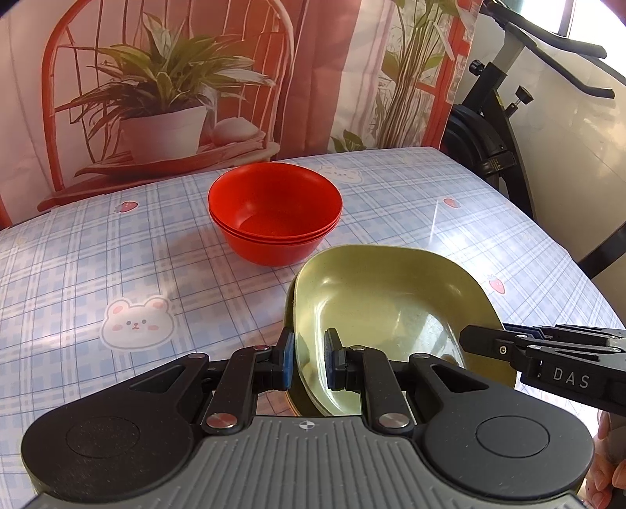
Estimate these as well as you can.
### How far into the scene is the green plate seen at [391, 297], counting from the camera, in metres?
0.213 m

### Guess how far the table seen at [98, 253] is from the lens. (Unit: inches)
9.7 in

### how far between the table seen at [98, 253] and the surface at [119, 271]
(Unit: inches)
1.7 in

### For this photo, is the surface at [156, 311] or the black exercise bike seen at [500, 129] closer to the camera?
The surface at [156, 311]

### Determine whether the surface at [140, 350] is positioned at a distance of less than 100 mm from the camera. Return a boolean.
False

